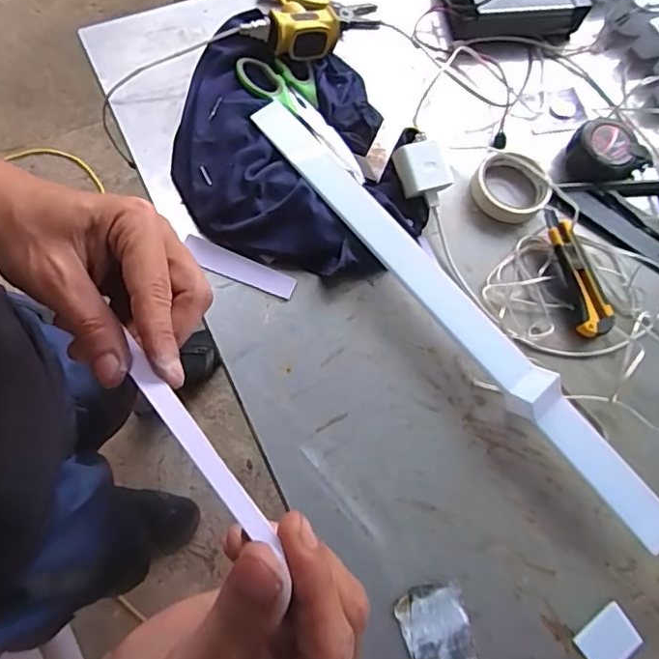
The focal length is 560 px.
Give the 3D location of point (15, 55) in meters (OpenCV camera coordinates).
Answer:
(-1.019, -0.892, 1.710)

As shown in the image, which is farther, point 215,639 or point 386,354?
point 386,354

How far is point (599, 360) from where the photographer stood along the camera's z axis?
0.657m

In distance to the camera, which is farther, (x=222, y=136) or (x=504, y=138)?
(x=504, y=138)

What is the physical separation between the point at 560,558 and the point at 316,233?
41.3cm

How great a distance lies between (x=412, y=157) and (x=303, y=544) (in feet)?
1.818

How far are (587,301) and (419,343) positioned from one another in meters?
0.201

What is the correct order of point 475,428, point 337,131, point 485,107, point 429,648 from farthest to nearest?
point 485,107, point 337,131, point 475,428, point 429,648

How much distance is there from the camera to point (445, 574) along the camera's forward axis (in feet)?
1.831

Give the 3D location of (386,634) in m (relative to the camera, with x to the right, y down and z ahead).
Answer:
(0.051, 0.276, 0.531)

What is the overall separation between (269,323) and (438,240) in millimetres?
224

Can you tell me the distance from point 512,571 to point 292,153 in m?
0.493

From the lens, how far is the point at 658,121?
0.830m

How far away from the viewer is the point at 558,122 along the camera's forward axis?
774mm

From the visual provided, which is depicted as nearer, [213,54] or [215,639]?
[215,639]

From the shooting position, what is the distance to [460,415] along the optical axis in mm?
614

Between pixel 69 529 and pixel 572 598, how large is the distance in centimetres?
48.5

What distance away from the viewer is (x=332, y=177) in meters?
0.648

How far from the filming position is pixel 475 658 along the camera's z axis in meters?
0.542

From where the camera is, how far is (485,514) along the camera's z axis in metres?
0.583

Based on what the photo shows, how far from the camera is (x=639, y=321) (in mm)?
677

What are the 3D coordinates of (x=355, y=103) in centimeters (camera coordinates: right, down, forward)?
(3.1, -28.4, 69.8)

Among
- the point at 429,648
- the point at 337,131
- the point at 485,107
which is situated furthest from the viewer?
the point at 485,107
